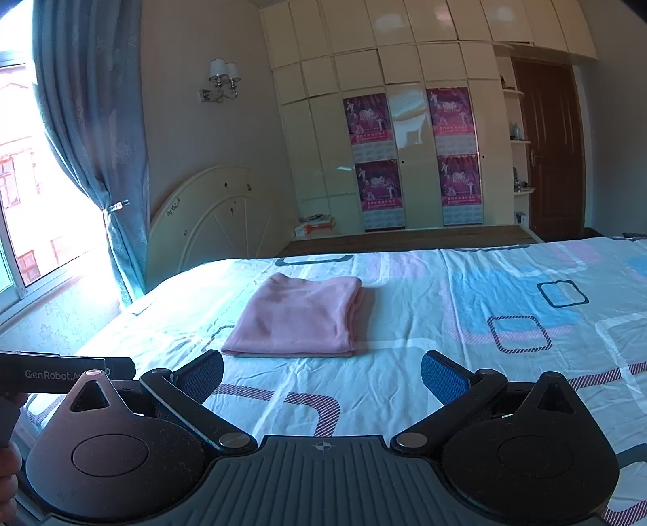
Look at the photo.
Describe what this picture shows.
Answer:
A black gripper is held over a bed with a patterned sheet and a folded pink cloth on it, in a bedroom with a blue curtain by the window and glossy cream cabinets along the far wall.
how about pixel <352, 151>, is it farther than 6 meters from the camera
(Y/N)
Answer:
N
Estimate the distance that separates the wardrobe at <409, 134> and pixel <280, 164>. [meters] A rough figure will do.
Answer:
roughly 1.2 meters
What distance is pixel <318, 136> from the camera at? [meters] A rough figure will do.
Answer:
Pixel <318, 136> sits about 2.6 meters away.
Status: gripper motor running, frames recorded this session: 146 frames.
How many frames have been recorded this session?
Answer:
146 frames
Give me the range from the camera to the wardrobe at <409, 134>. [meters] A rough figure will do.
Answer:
The depth is 2.4 meters.
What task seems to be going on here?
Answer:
Folding a cloth
